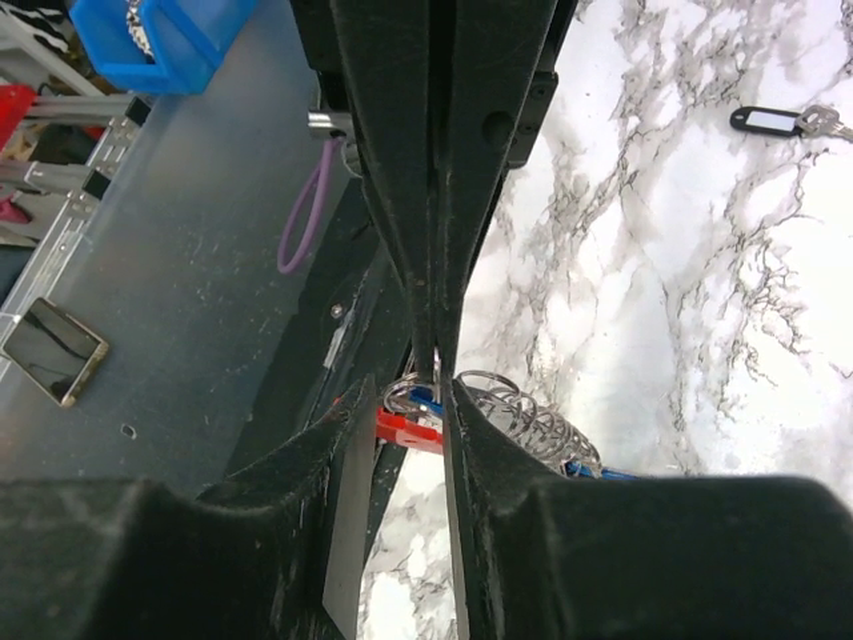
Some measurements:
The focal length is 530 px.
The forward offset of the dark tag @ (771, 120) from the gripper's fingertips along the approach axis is 26.4 centimetres.
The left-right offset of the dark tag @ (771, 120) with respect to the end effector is 25.1 centimetres to the right.
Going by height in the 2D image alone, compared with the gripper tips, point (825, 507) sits lower.
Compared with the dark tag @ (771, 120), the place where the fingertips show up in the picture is lower.
